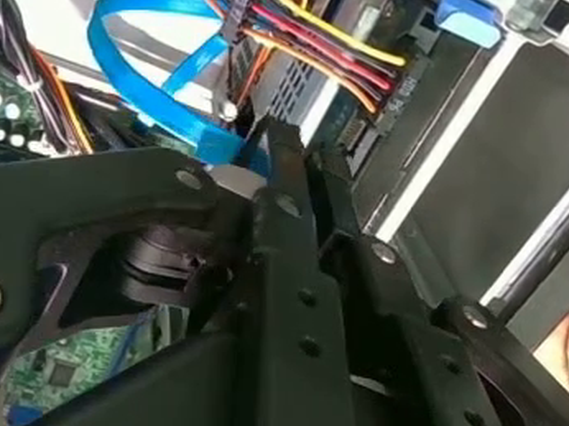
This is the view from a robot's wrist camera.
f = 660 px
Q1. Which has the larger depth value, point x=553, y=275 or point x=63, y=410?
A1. point x=553, y=275

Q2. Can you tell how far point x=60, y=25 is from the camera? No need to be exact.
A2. 31 cm

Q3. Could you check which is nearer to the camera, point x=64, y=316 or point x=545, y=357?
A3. point x=64, y=316

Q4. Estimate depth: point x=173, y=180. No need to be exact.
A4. 11 cm

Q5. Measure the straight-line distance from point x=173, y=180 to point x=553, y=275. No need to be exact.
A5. 15 cm

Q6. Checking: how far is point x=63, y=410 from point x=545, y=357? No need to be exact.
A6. 46 cm

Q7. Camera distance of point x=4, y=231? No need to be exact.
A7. 8 cm

